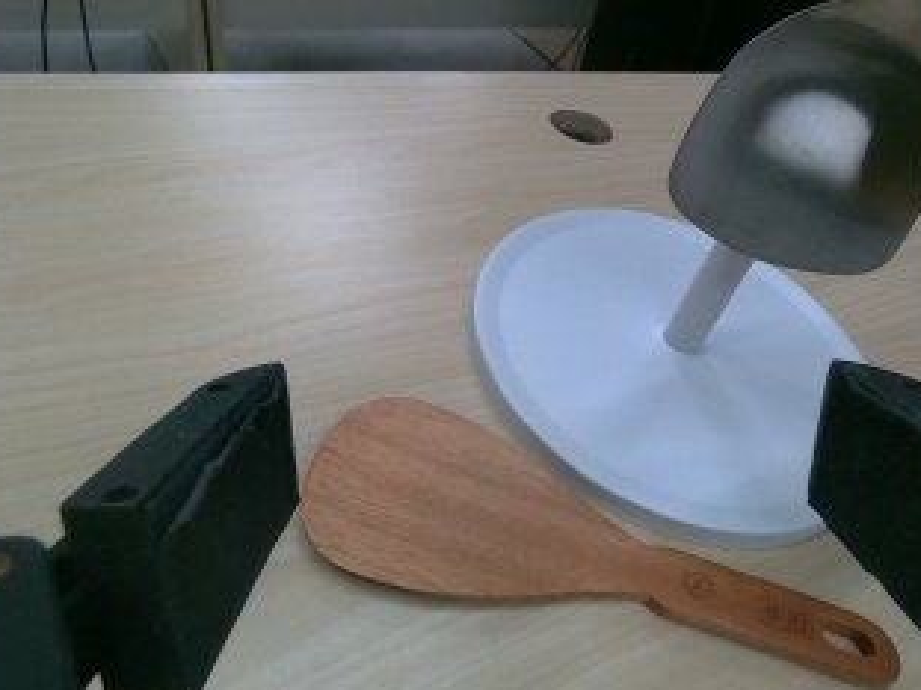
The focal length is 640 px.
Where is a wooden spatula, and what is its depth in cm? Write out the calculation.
Pixel: (436, 513)
Opposite edges: (314, 463), (899, 657)
Size in the image = √((899 - 314)² + (657 - 463)²) = 616 px
Physical size ≈ 21.8 cm
Depth = focal length · physical size / size in the image = 640 · 21.8 / 616 = 22.6 cm
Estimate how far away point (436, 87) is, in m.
0.459
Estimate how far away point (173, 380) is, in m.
0.247
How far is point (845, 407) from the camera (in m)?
0.085
